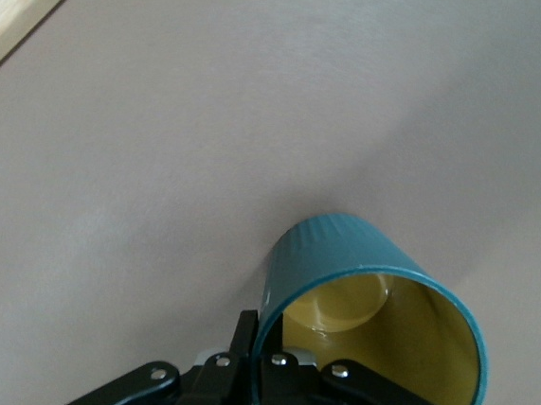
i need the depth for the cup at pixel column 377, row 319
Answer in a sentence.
Seen from the camera, the cup at pixel column 377, row 319 lies at a depth of 20.1 centimetres.
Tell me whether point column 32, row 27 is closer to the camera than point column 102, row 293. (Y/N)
Y
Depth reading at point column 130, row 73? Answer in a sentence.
Point column 130, row 73 has a depth from the camera of 19.8 centimetres.
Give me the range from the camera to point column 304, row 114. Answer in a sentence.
Point column 304, row 114 appears at a camera distance of 20.0 centimetres.
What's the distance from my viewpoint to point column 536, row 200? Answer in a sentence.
Point column 536, row 200 has a depth from the camera of 20.7 centimetres.
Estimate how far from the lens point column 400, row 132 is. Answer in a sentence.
The photo places point column 400, row 132 at a depth of 20.1 centimetres.
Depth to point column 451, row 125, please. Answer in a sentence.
Point column 451, row 125 appears at a camera distance of 19.9 centimetres.
